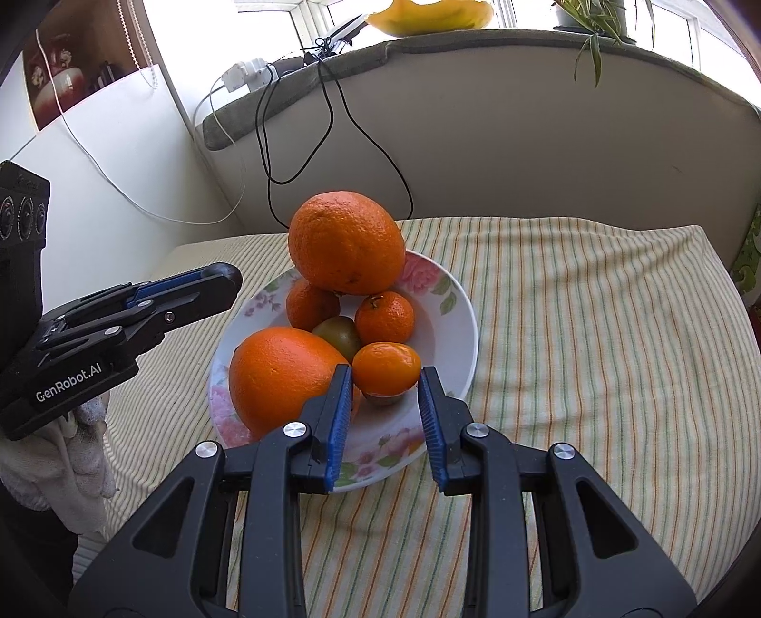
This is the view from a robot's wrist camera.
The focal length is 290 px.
nearer the camera? the small orange at (384,370) or the floral bowl
Reply in plain English.
The small orange is closest.
Measure the width of the small orange at (384,370) from the image. Reply in plain English.
It's about 2.8 centimeters across.
